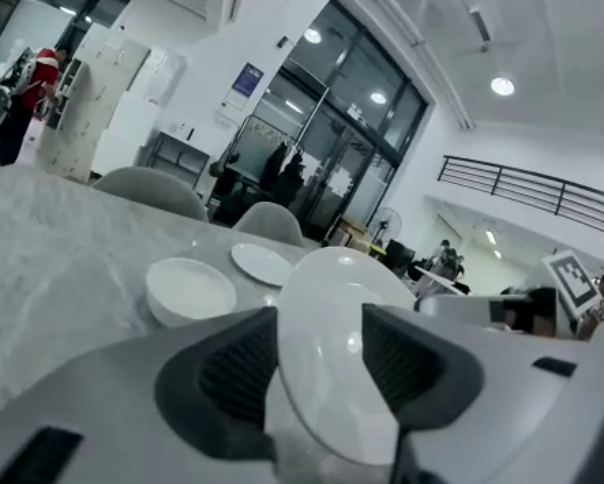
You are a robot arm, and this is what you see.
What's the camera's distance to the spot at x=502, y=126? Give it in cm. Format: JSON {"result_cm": 345.6}
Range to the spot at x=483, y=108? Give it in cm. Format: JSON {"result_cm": 339.7}
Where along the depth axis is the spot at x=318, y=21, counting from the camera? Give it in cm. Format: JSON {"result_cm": 243.0}
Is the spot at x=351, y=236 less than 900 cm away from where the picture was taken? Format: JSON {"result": true}
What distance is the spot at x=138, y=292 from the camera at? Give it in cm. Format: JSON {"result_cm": 21.8}
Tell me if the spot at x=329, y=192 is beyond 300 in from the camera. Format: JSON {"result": false}
